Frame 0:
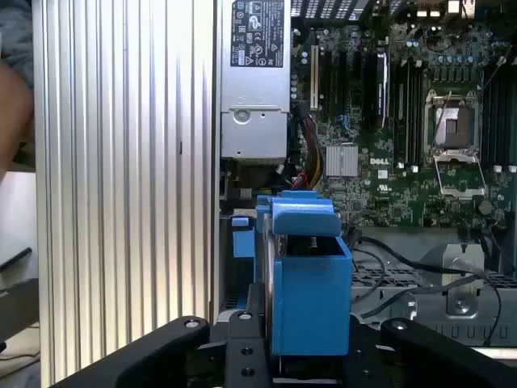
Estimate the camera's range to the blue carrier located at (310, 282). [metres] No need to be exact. The z-distance from the camera to the blue carrier located at (310, 282) is 0.09 m.
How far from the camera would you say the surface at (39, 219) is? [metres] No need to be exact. The distance from the camera to the surface at (39, 219) comes out to 0.46 m.
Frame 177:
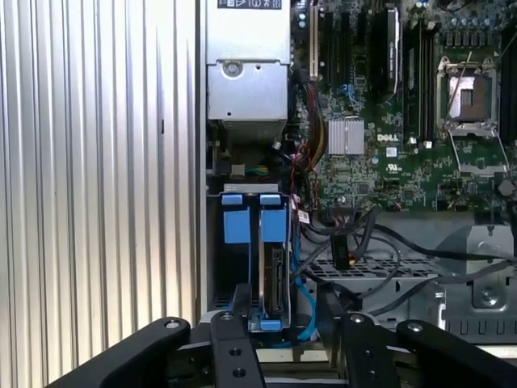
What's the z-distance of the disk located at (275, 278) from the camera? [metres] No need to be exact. Along the camera's viewing axis, the disk located at (275, 278) is 0.27 m out.
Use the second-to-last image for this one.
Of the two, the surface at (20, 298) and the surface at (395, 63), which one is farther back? Given the surface at (20, 298) and the surface at (395, 63), the farther one from the lens is the surface at (20, 298).
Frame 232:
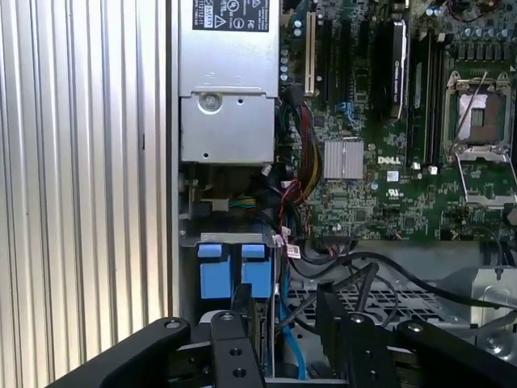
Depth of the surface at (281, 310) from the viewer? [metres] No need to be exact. From the lens, the surface at (281, 310) is about 0.29 m away.
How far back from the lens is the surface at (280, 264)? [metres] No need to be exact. The z-distance from the camera to the surface at (280, 264) is 0.31 m.
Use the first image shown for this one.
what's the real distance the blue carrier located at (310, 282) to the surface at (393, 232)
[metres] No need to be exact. Between the blue carrier located at (310, 282) and the surface at (393, 232), the distance is 0.41 m.
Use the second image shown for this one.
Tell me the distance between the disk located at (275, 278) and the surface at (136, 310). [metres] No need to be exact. As the crow flies, the disk located at (275, 278) to the surface at (136, 310) is 0.23 m.
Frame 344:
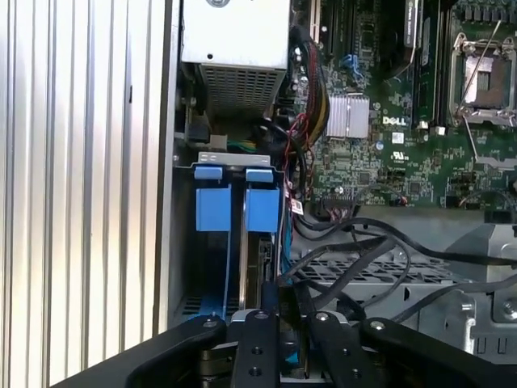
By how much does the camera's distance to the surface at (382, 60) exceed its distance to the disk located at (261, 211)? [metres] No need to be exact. Along the optical axis, the surface at (382, 60) is offset behind the disk located at (261, 211) by 0.11 m.
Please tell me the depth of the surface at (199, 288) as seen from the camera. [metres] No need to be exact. The camera sees the surface at (199, 288) at a depth of 0.30 m.
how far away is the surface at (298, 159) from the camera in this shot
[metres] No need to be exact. The camera depth at the surface at (298, 159) is 0.26 m.
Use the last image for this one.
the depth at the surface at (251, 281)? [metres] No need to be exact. From the lens, the surface at (251, 281) is about 0.21 m away.
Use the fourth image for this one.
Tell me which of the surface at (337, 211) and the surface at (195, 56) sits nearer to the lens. The nearer to the camera, of the surface at (337, 211) and the surface at (195, 56), is the surface at (195, 56).
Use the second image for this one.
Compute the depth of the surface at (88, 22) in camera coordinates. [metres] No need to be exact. The camera sees the surface at (88, 22) at a depth of 0.40 m.
